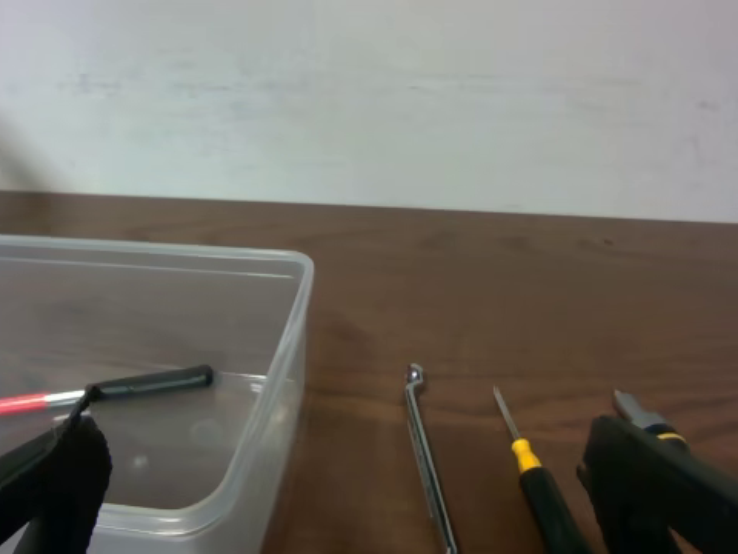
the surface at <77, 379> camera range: 0.35 metres
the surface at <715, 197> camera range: 0.58 metres
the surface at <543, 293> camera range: 0.46 metres
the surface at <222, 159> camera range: 0.61 metres
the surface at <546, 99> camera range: 0.54 metres
